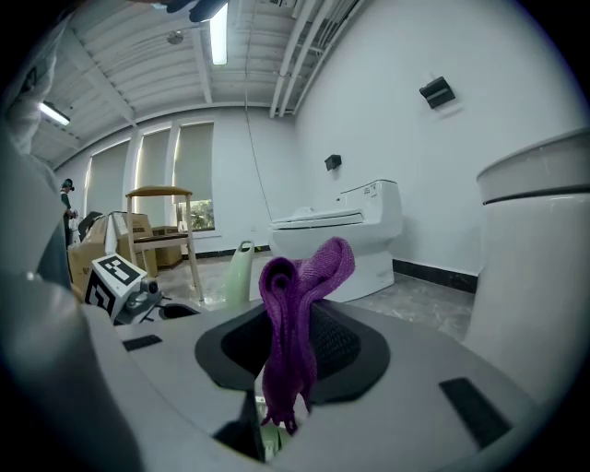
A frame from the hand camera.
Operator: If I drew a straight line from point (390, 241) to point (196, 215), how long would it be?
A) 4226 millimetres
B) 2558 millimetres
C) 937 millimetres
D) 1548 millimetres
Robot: B
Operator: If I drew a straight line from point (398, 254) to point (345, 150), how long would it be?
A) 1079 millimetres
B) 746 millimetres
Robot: A
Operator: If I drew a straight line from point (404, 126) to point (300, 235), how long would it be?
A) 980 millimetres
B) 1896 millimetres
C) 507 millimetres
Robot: A
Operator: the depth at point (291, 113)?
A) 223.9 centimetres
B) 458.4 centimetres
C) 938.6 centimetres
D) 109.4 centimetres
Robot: A
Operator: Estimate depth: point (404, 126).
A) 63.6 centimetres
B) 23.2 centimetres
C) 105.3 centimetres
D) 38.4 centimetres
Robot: A
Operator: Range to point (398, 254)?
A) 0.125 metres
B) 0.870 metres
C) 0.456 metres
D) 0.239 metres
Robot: B
